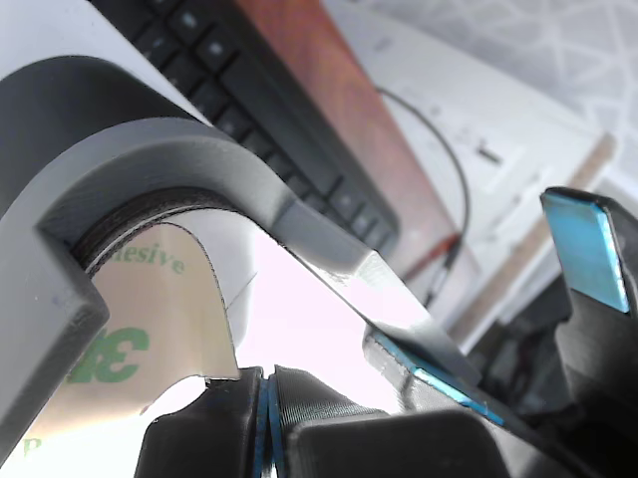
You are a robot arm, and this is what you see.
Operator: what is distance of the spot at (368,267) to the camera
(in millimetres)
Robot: ~124 mm
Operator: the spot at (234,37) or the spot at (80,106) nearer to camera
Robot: the spot at (80,106)
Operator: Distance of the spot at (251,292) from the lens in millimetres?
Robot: ~130 mm
